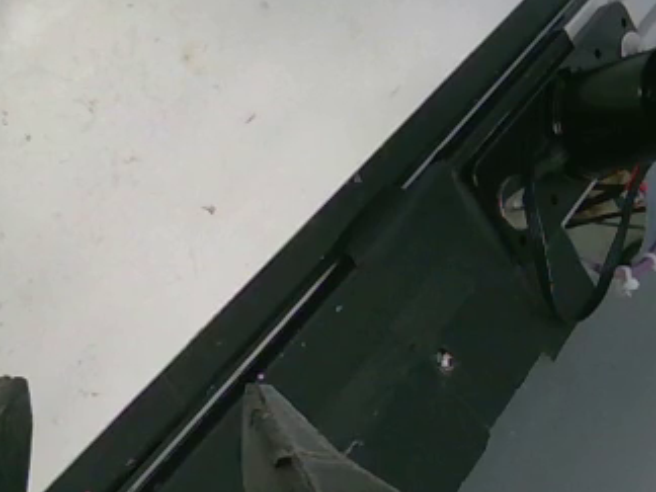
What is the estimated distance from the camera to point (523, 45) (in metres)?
0.560

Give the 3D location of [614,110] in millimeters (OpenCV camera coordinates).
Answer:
(154, -74, 524)

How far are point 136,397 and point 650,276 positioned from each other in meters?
0.387

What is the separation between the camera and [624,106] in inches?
20.45

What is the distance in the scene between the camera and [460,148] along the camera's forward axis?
51.3 cm

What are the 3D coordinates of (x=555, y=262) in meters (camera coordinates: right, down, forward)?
(0.130, 0.010, 0.547)

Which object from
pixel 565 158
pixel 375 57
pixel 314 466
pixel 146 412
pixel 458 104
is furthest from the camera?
pixel 565 158

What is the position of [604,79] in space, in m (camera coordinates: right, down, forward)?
(0.151, -0.092, 0.532)

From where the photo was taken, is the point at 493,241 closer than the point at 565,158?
Yes

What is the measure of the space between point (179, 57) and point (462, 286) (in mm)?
204

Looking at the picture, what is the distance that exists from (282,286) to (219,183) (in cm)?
5.9

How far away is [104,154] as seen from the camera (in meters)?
0.363

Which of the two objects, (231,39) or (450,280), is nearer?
(231,39)

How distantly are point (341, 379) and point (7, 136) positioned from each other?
0.656ft

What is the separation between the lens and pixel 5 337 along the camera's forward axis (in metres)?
0.325

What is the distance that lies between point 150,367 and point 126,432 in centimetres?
2.9

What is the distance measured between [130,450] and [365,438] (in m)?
0.130

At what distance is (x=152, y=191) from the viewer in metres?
0.377

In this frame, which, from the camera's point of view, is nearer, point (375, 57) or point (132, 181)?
point (132, 181)

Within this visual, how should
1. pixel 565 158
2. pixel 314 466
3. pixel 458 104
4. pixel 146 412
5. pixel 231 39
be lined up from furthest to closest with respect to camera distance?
pixel 565 158 > pixel 458 104 > pixel 231 39 > pixel 146 412 > pixel 314 466

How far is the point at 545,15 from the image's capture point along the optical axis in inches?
22.73

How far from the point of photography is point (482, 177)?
0.514 metres

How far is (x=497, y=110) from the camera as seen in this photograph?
0.536 m
